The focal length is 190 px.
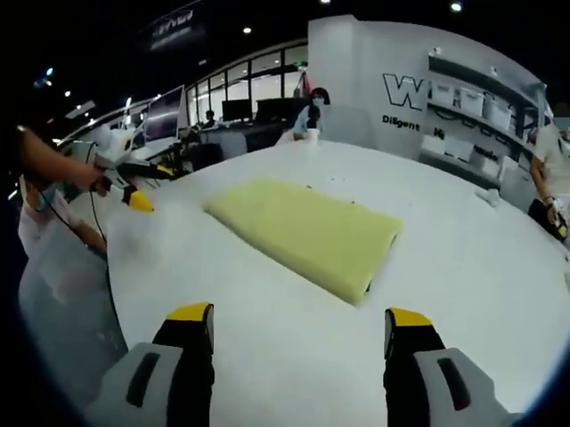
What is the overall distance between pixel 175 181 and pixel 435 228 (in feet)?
2.604

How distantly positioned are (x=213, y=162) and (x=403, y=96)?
280.1cm

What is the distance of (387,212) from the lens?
38.1 centimetres

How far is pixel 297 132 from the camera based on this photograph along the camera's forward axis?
190.0 centimetres

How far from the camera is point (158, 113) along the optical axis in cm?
58.6

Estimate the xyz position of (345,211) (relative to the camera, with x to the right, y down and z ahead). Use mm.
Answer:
(99, -22, 367)

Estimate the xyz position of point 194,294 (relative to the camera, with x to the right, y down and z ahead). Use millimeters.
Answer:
(-133, 96, 210)

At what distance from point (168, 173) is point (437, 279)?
0.494 metres

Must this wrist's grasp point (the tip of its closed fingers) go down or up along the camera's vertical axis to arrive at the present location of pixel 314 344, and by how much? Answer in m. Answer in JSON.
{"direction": "down", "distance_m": 0.071}

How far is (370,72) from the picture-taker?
181.2 centimetres

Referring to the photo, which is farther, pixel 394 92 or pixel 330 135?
pixel 394 92

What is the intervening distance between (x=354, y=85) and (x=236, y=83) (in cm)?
334.3

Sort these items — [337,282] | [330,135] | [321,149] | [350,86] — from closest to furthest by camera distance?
[337,282] → [321,149] → [330,135] → [350,86]

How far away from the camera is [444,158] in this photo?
1399 millimetres

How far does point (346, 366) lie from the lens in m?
0.141

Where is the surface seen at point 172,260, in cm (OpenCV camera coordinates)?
(-20.3, 6.3, 25.9)

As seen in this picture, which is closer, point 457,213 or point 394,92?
point 457,213

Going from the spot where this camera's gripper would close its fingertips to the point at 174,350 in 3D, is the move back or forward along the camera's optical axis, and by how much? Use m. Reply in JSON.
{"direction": "back", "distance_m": 0.074}

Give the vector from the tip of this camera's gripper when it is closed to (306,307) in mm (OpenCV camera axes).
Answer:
(2, 43, 75)

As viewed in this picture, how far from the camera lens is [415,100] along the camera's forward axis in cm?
167.0

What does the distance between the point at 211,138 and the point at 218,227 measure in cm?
262.0

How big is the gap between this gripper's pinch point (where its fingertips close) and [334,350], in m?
0.086

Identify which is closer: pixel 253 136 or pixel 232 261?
pixel 232 261

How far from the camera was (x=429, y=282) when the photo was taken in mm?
218

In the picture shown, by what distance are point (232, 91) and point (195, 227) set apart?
5152 millimetres

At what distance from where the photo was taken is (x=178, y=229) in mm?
331

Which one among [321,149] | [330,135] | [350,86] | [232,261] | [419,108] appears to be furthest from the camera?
[350,86]
